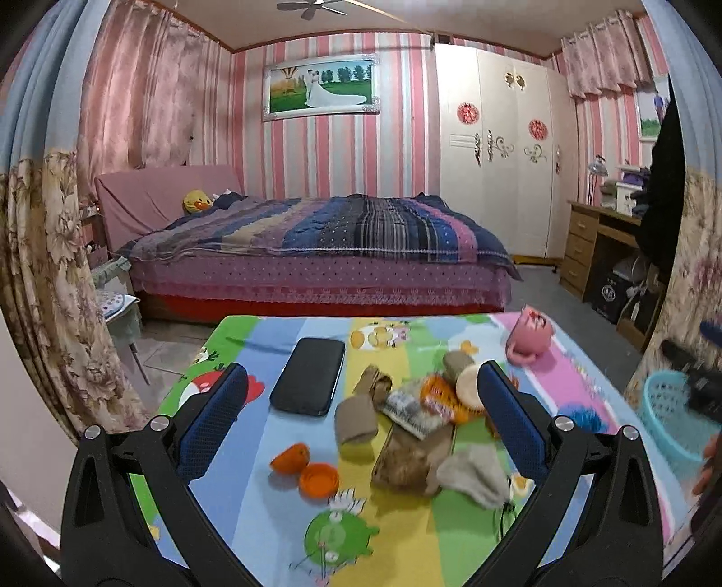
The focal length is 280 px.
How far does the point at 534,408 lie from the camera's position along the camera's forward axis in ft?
0.23

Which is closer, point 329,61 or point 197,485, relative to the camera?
point 197,485

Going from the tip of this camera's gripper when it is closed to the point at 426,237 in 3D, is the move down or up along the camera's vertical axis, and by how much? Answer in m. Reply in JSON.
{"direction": "up", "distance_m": 0.246}

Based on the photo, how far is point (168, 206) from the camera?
1.76 m

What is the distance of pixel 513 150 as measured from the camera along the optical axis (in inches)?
82.86

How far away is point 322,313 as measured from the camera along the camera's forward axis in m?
1.25

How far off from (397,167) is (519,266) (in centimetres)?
164.4

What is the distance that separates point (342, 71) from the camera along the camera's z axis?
2409 millimetres

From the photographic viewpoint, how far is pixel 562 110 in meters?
1.86

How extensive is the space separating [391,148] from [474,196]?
1070mm

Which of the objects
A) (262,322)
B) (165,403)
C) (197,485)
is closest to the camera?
(197,485)

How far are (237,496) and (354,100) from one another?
324.8 centimetres

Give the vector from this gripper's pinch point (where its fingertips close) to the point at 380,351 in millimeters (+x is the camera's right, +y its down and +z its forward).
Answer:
(32, 70, 317)

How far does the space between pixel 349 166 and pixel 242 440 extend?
2992mm

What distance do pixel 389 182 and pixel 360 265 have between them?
2.06 metres

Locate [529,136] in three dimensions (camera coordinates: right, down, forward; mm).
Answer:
(1608, -1441, 2032)

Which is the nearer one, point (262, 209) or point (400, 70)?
point (262, 209)

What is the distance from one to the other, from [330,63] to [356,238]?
2.61 m

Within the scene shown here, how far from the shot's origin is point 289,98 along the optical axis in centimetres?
256.0

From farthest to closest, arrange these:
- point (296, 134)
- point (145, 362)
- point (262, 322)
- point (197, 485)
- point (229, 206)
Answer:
1. point (296, 134)
2. point (229, 206)
3. point (145, 362)
4. point (262, 322)
5. point (197, 485)

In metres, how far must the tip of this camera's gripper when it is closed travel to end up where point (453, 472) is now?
0.18

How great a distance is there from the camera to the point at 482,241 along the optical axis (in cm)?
112.9

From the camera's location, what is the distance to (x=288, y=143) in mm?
2783

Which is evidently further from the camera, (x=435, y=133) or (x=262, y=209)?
(x=435, y=133)

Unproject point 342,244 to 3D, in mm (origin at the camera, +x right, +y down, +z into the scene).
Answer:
(-78, -179, 1167)

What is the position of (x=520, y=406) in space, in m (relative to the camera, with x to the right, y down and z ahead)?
(0.052, 0.039, 0.075)

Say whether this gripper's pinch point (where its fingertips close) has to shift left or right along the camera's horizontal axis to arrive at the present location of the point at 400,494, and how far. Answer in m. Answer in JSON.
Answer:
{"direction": "right", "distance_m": 0.039}
